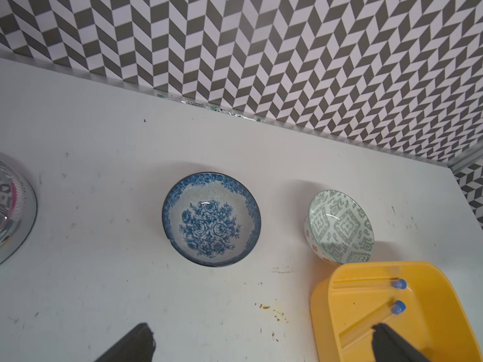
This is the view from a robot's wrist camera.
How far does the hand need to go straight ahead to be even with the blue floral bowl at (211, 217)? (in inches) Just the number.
8.3
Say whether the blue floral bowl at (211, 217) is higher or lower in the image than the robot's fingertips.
higher
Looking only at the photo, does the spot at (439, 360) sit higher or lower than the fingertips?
lower
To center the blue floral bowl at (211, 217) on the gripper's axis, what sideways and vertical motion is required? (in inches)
left by 2.1, down by 2.9
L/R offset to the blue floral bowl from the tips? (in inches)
left by 2.1
